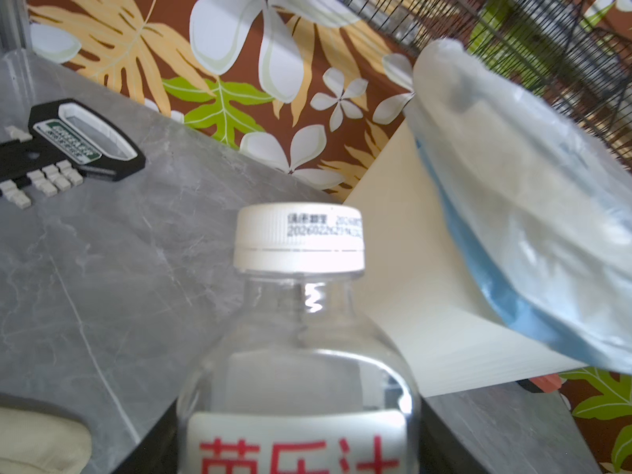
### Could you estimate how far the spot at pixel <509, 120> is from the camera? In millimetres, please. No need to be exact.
144 mm.

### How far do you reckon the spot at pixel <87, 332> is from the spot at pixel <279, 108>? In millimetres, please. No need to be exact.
409 mm.

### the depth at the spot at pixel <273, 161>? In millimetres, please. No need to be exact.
544 mm.

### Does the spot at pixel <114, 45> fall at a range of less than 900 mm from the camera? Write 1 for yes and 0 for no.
1

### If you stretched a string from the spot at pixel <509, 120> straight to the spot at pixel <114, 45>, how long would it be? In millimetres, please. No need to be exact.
534 mm.

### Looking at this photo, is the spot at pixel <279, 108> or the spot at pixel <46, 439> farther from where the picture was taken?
The spot at pixel <279, 108>.

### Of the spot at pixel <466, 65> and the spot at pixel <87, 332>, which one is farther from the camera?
The spot at pixel <87, 332>.

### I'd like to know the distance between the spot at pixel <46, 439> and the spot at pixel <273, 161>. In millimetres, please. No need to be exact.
475 mm.

